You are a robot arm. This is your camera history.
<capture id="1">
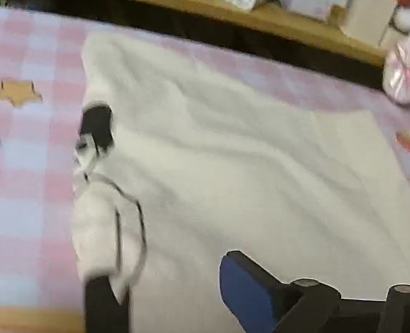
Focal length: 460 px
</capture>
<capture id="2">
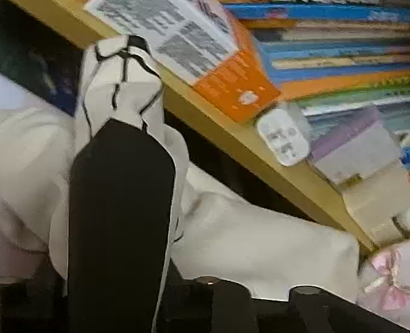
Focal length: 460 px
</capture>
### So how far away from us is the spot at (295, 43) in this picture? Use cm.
35.5

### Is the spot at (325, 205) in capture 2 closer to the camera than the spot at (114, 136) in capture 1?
No.

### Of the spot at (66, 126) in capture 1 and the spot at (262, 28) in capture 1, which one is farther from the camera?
spot at (262, 28) in capture 1

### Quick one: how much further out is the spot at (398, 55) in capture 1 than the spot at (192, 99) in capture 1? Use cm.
19.9

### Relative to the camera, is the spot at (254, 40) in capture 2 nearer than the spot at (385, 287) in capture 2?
Yes.

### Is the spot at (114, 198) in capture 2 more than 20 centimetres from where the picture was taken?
No.

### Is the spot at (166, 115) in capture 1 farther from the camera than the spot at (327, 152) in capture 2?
No.

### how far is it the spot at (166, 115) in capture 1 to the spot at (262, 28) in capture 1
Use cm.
25.5

